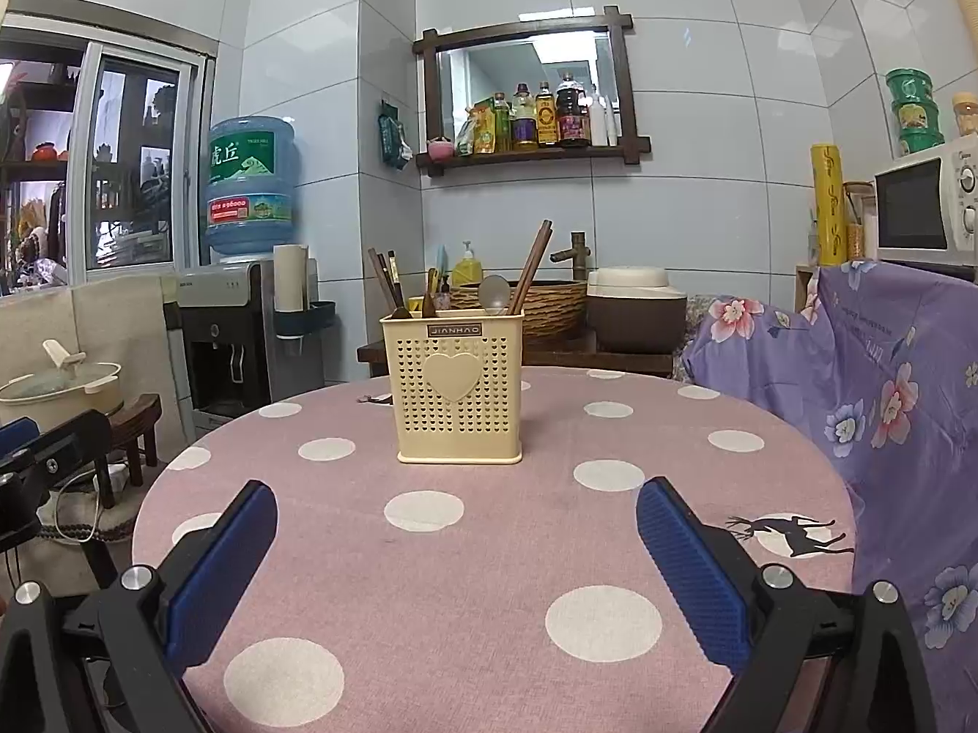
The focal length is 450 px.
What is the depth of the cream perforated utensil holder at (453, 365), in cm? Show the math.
Physical size ≈ 12.9 cm
Edge pixels: (392, 386), (519, 386)
Apparent size = 519 - 392 = 127 px
Distance = focal length × physical size / apparent size = 450 × 12.9 / 127 = 45.7 cm
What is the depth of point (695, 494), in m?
0.354
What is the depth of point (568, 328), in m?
1.111
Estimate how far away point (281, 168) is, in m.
1.096
